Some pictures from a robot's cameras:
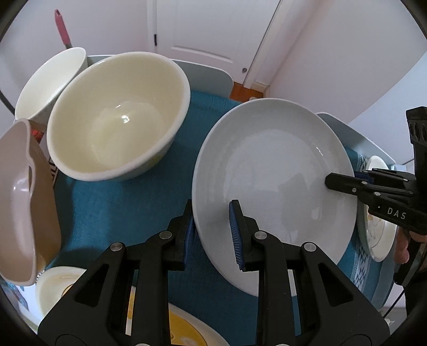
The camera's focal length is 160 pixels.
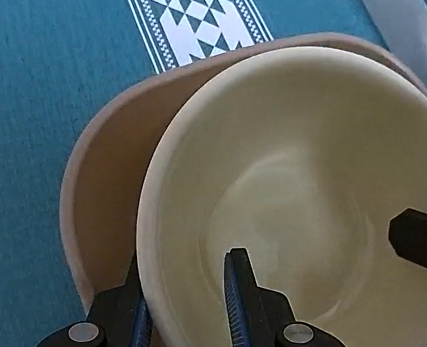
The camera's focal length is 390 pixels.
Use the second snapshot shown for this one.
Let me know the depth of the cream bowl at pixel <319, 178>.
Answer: 16.6 centimeters, roughly.
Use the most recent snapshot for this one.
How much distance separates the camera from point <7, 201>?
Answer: Its depth is about 15.5 centimeters.
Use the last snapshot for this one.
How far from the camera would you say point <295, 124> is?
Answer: 15.4 centimeters, roughly.
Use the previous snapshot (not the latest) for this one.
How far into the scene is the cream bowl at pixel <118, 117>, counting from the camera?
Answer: 15.6 centimeters or so.
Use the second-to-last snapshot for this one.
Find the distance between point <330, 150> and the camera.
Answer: Somewhere near 16.1 centimeters.
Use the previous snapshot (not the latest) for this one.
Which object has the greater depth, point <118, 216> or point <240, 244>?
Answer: point <118, 216>
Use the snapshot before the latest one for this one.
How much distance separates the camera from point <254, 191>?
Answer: 14.7 centimeters or so.
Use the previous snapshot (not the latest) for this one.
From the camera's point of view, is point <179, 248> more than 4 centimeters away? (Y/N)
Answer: Y
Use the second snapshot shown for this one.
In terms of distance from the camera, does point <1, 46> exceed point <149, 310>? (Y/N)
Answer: Y
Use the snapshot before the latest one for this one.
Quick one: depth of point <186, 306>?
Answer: Roughly 11.3 centimeters from the viewpoint.
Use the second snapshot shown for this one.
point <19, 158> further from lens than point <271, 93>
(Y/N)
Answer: Y
